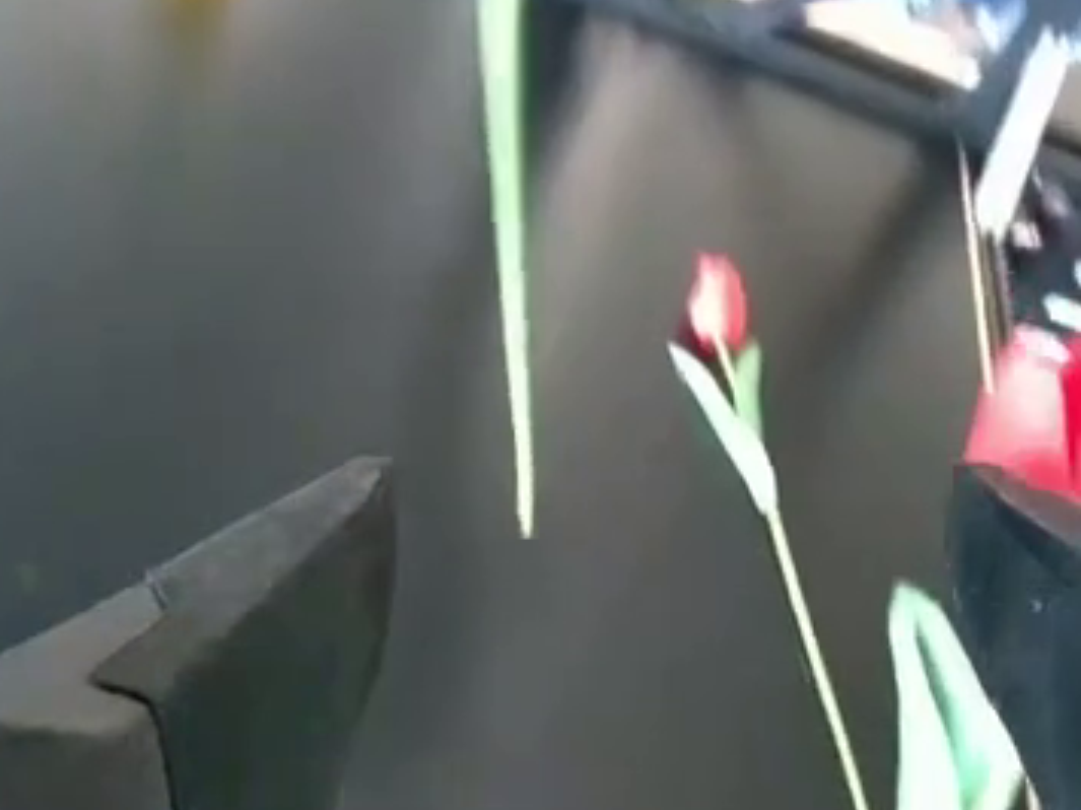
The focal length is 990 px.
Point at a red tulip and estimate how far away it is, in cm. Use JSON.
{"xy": [720, 306], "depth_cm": 56.6}
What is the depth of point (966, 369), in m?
0.629
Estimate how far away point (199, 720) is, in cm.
6.2
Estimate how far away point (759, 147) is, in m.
0.724
